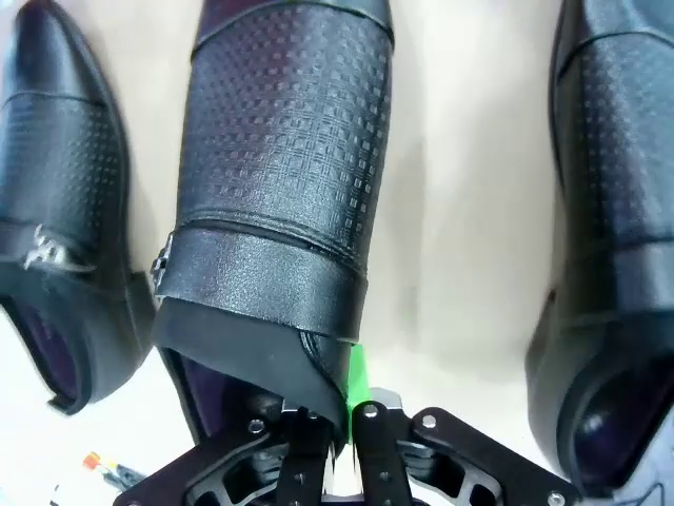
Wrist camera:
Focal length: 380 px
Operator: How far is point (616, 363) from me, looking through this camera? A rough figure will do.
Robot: It's roughly 0.10 m from the lens.
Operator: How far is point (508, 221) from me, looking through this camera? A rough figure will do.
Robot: It's roughly 0.18 m from the lens.
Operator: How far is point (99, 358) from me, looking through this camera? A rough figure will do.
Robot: It's roughly 0.20 m from the lens.
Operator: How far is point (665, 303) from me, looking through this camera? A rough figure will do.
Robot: It's roughly 0.09 m from the lens.
